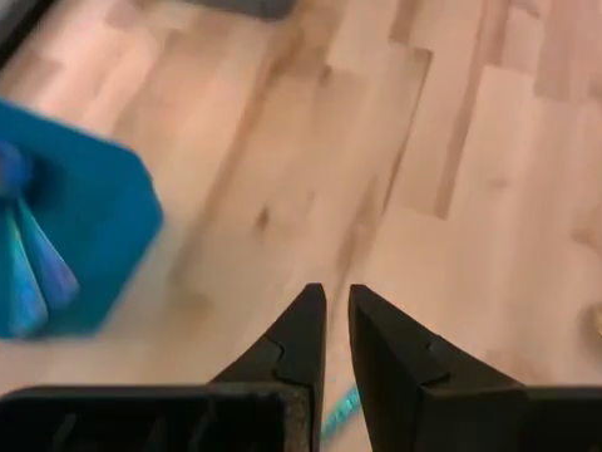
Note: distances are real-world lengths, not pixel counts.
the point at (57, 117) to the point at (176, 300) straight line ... 7.8 in
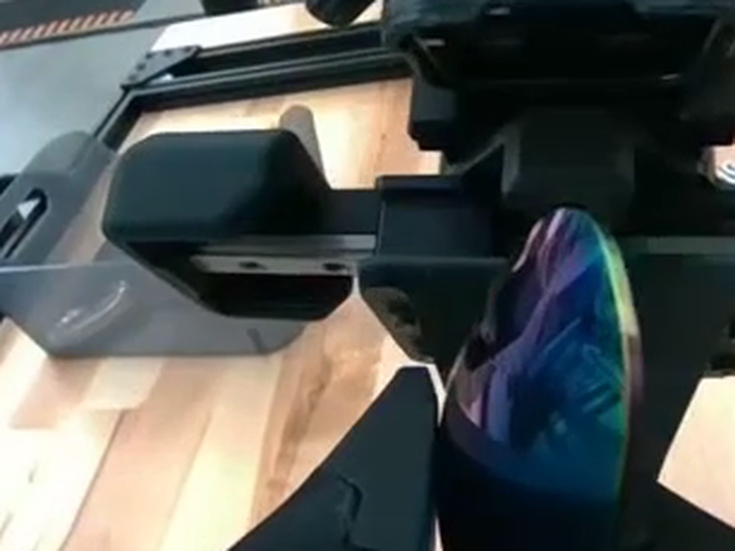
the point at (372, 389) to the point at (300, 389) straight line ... 1.6 in
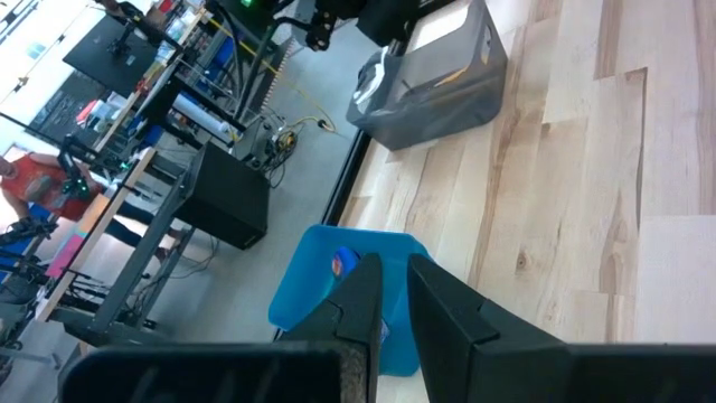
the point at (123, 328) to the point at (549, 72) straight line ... 115.8 in
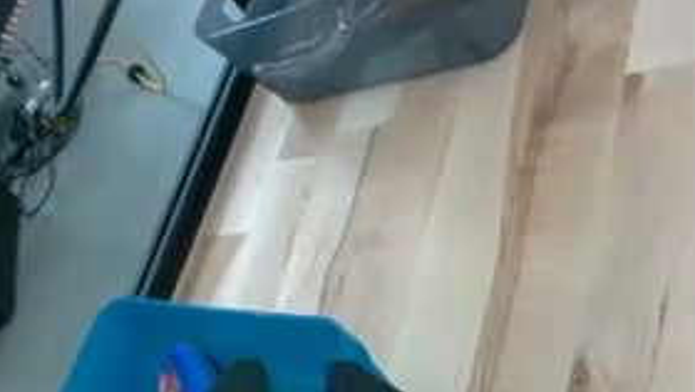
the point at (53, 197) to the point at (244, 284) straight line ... 94.0 in
